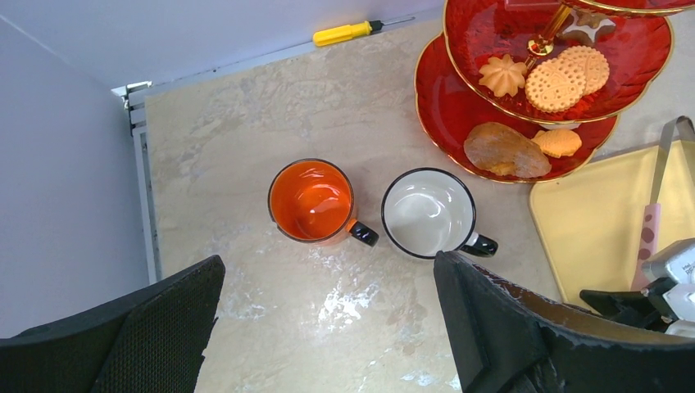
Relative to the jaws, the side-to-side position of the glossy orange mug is 4.2cm left.
